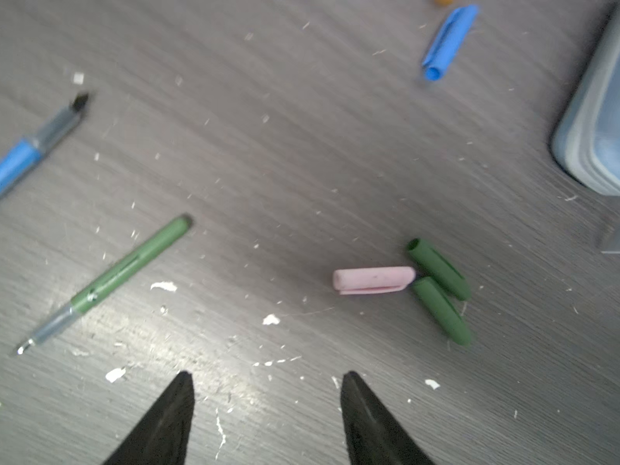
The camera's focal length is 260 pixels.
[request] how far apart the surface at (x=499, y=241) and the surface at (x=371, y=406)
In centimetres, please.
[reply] 21.4 cm.
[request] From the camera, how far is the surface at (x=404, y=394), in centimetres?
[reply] 21.1 cm.
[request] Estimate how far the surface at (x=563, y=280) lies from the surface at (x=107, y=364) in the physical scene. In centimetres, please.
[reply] 35.9 cm.
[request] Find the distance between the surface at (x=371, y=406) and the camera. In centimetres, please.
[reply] 7.6 cm.
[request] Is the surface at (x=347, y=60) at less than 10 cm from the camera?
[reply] No.
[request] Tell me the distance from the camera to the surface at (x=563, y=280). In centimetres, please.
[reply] 25.7 cm.
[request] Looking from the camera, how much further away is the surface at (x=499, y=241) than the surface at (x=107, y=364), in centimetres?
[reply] 9.0 cm.
